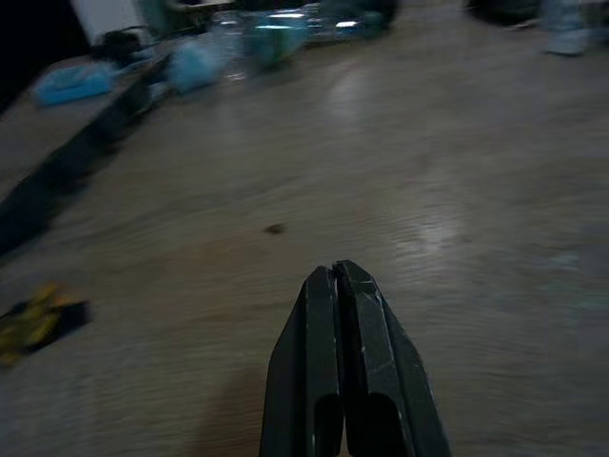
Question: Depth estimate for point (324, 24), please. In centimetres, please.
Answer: Roughly 47.1 cm.

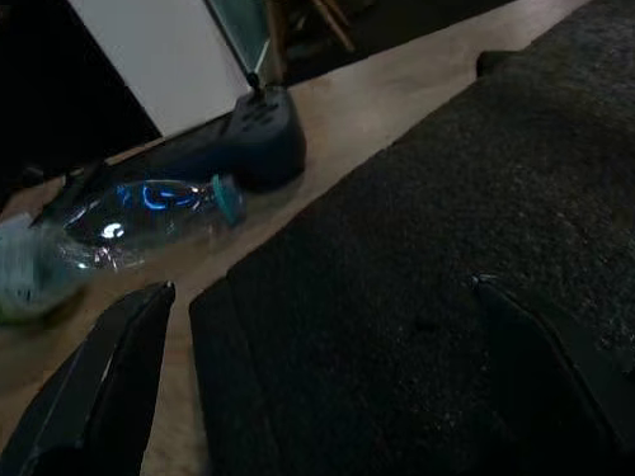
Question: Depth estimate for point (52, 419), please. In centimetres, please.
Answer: Roughly 6.7 cm.

